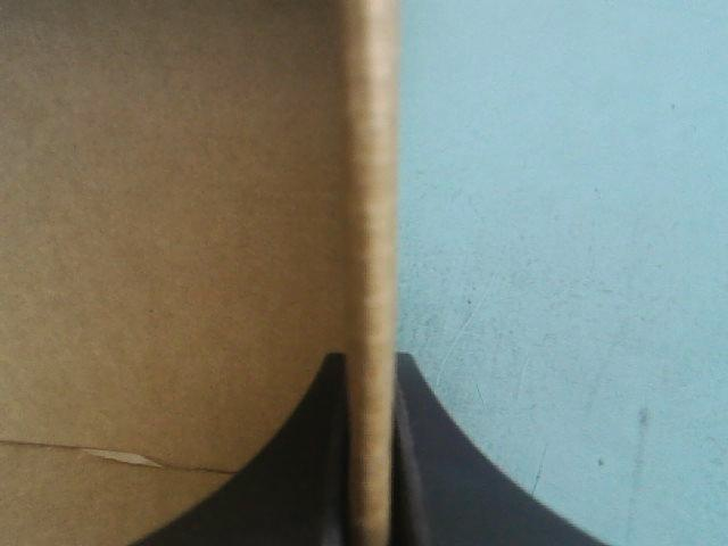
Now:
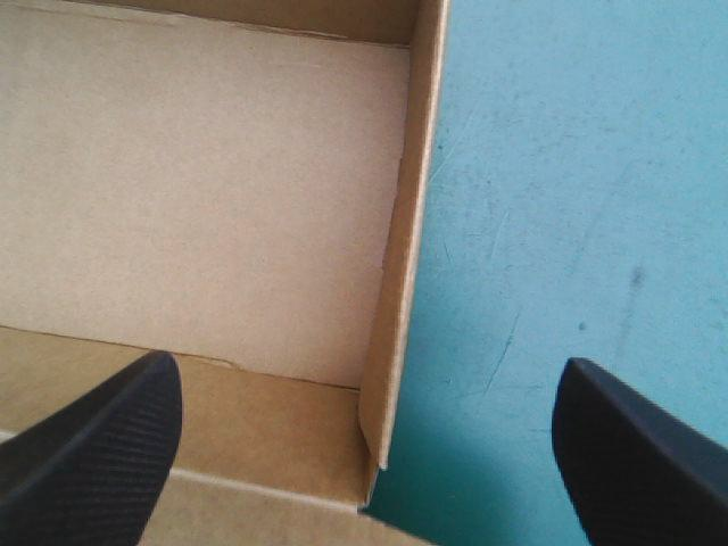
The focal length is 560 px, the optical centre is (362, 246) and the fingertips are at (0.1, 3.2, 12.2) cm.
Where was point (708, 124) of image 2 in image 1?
[686, 288]
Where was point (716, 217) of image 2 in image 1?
[703, 366]
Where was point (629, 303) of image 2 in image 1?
[639, 440]
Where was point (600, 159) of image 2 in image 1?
[602, 315]
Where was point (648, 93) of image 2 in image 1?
[636, 262]
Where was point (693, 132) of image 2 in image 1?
[675, 294]
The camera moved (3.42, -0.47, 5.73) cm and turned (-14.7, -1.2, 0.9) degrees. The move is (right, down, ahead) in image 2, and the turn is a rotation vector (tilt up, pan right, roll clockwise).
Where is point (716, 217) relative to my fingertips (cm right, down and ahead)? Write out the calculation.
In image 1: (703, 366)
Lens distortion: small
Without the rotation = (703, 366) rotated by (14.7, 1.2, -0.9) degrees = (713, 216)
Disparity in x = 713 − 716 = -3 px, too small to triangulate
Estimated depth ≈ 28.5 cm
Right of the camera ≈ 17.8 cm
Down from the camera ≈ -1.4 cm
Offset = (right, down, depth) − fingertips = (17.8, -1.4, 28.5) − (0.1, 3.2, 12.2) = (17.7, -4.6, 16.3) cm
Between the fingers? no
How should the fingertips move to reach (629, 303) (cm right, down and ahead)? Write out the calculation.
In image 1: (639, 440)
Lens distortion: small
Without the rotation = (639, 440) rotated by (14.7, 1.2, -0.9) degrees = (641, 286)
Disparity in y = 286 − 303 = -17 px
Pixels from centre = 286 − 246 = 40 px
Depth = (focal length × move down − pixels from centre × move ahead) / disparity = (560 × (-0.47) − 40 × 5.73) / (-17) = (-263.2 − 229.2) / (-17) = -492.4 / (-17) = 29.0 cm
Right of the camera ≈ 13.6 cm
Down from the camera ≈ 2.9 cm
Offset = (right, down, depth) − fingertips = (13.6, 2.9, 29.0) − (0.1, 3.2, 12.2) = (13.5, -0.3, 16.8) cm
Between the fingers? no
